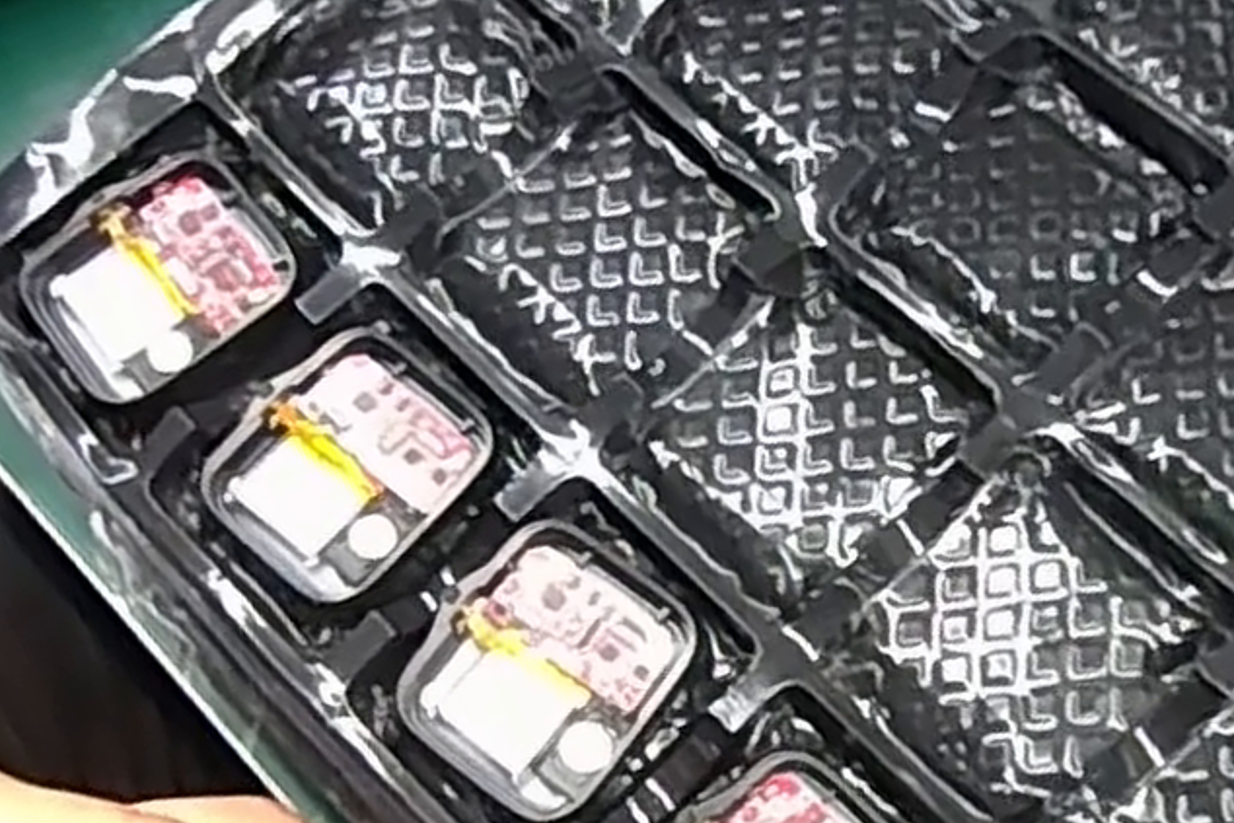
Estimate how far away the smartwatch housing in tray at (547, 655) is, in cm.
22.6
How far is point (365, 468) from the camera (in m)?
0.23
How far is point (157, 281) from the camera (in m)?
0.24
